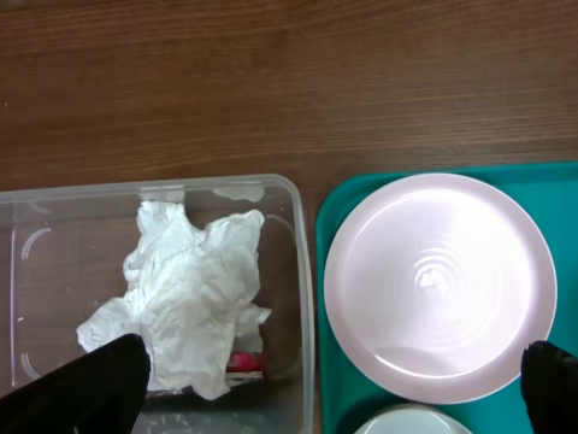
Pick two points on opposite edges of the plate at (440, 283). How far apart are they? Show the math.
Actual size ≈ 19.0 cm
Edge pixels: (372, 380), (505, 194)
Apparent size = √((505 - 372)² + (380 - 194)²) = 229 px
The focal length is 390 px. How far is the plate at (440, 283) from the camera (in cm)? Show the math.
Depth = focal length × actual size / apparent size = 390 × 19.0 / 229 = 32.4 cm
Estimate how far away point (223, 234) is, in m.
0.342
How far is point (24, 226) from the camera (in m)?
0.378
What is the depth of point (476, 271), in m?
0.334
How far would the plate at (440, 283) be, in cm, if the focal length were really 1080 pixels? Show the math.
Depth = focal length × actual size / apparent size = 1080 × 19.0 / 229 = 89.6 cm
